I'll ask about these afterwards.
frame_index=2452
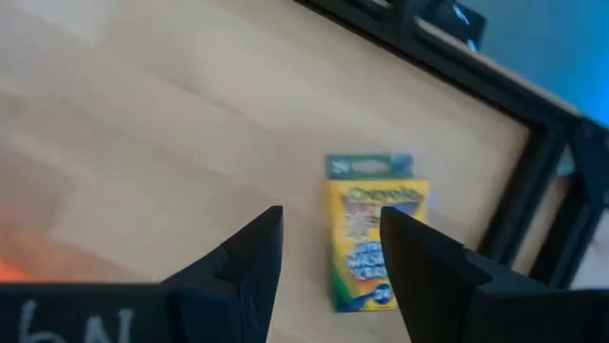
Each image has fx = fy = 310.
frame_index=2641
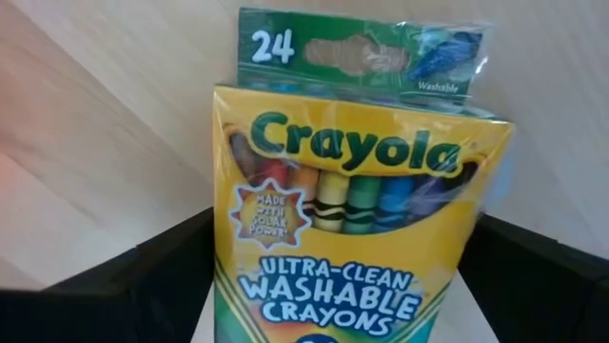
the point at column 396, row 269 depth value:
8cm
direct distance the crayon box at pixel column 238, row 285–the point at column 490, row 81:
9cm
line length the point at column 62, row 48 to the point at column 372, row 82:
9cm
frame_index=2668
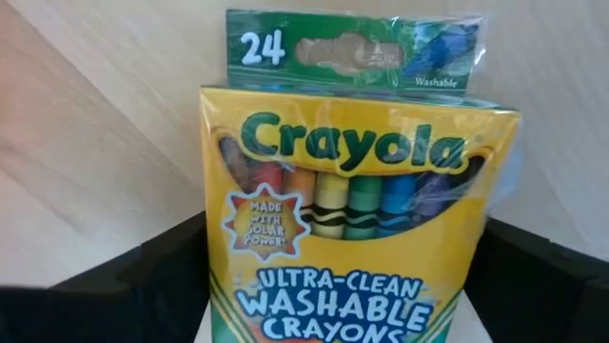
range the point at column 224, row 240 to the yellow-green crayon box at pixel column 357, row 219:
3cm
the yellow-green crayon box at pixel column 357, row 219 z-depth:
7cm
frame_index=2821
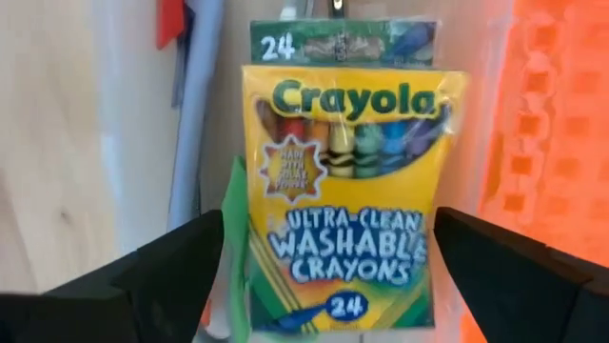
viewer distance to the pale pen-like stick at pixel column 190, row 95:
13cm
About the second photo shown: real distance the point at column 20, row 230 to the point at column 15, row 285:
3cm
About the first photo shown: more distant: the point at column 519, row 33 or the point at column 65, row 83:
the point at column 519, row 33
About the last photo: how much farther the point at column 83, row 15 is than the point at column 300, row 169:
4cm
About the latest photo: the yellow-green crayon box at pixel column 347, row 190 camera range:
10cm
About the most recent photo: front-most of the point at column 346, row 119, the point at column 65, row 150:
the point at column 346, row 119
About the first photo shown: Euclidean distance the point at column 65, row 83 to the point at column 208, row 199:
13cm
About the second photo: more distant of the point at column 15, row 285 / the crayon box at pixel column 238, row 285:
the point at column 15, row 285
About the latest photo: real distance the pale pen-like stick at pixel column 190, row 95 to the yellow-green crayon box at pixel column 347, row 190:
8cm
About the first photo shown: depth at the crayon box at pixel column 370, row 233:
23cm
